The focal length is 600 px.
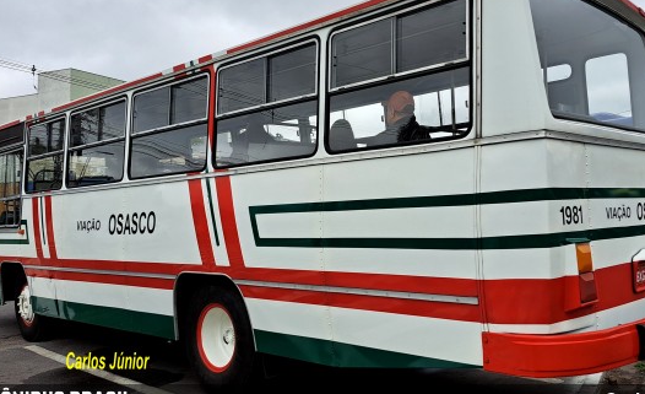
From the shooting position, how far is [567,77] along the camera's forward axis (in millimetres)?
4107

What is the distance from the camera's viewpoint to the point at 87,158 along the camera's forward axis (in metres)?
7.14

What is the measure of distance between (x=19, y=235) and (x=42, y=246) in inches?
30.7

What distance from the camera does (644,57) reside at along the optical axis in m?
4.99

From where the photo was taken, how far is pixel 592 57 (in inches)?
175

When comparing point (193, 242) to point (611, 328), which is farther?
point (193, 242)

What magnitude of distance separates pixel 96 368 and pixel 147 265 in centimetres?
148

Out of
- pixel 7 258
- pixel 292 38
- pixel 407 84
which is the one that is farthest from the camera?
pixel 7 258

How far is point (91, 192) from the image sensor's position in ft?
22.8

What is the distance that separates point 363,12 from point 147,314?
373 centimetres

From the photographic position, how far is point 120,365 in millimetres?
6817

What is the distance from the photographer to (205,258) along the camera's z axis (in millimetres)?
5430

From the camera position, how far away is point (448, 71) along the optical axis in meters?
3.83

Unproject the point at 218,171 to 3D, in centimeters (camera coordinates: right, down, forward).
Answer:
(-91, -23, 533)

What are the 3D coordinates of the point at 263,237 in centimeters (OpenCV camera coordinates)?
(-48, 33, 487)

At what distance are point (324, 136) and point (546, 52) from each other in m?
1.64

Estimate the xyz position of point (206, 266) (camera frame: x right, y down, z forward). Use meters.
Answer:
(-1.03, 0.62, 5.42)

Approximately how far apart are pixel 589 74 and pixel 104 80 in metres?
43.4

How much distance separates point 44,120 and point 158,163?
116 inches

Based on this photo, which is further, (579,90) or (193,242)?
(193,242)

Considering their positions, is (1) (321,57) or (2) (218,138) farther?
(2) (218,138)

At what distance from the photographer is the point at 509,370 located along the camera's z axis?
3.40 meters

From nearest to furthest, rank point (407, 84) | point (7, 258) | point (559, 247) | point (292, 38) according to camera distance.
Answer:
1. point (559, 247)
2. point (407, 84)
3. point (292, 38)
4. point (7, 258)
